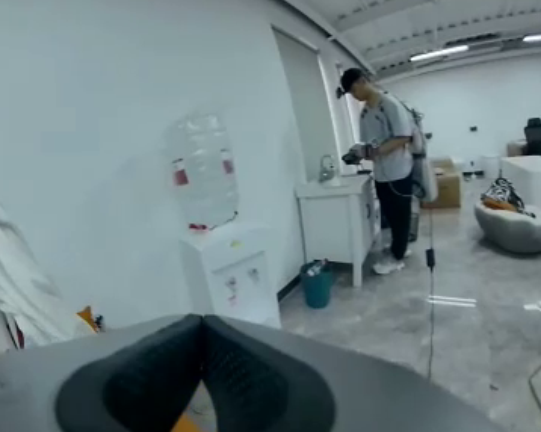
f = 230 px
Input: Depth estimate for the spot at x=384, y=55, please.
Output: 3794 millimeters
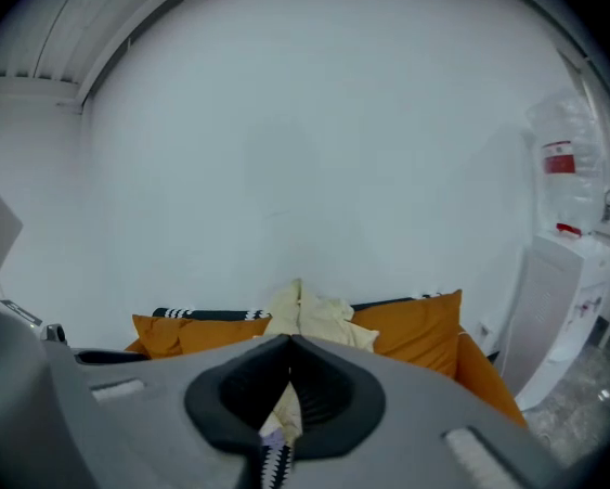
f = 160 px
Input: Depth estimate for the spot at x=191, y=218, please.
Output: 589 millimeters
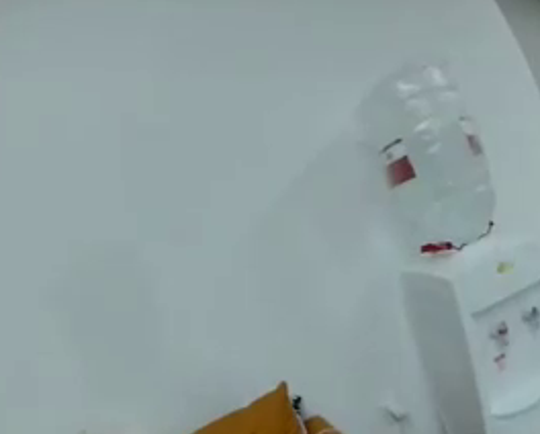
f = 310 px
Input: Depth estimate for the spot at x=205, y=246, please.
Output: 795 millimeters
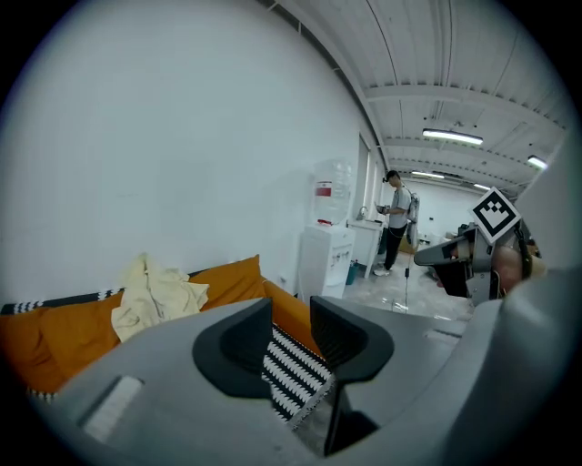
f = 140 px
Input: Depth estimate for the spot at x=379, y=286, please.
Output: 1627 millimeters
